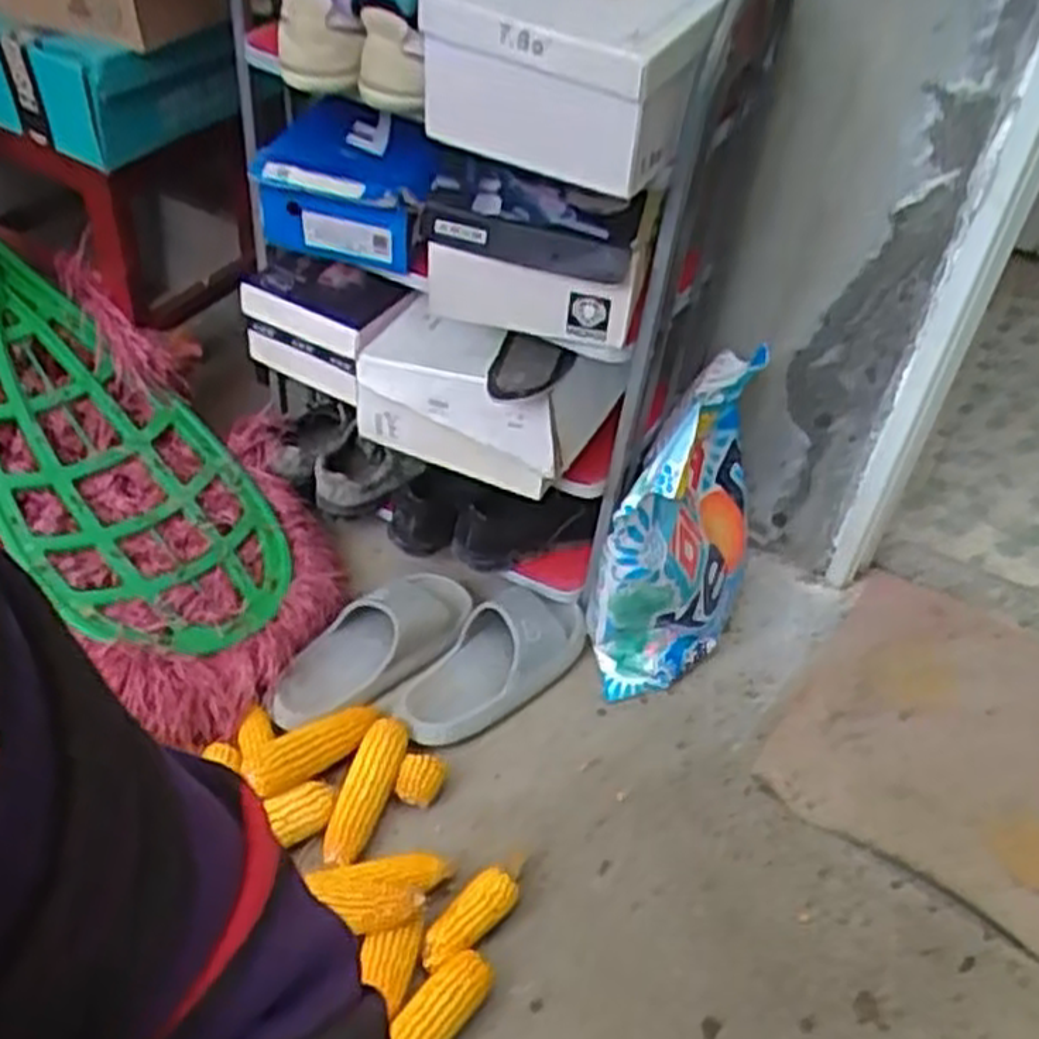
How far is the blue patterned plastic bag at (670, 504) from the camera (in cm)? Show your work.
Endpoints: (716, 356), (649, 692)
True size ≈ 39.8 cm
Apparent size = √((716 − 649)² + (692 − 356)²) = 343 px
Focal length ≈ 1070 px
Depth = focal length × true size / apparent size = 1070 × 39.8 / 343 = 124.2 cm
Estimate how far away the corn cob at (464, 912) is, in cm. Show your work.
Endpoints: (514, 876), (423, 968)
True size ≈ 12.6 cm
Apparent size = √((514 − 423)² + (968 − 876)²) = 129 px
Depth = focal length × true size / apparent size = 1070 × 12.6 / 129 = 104.5 cm
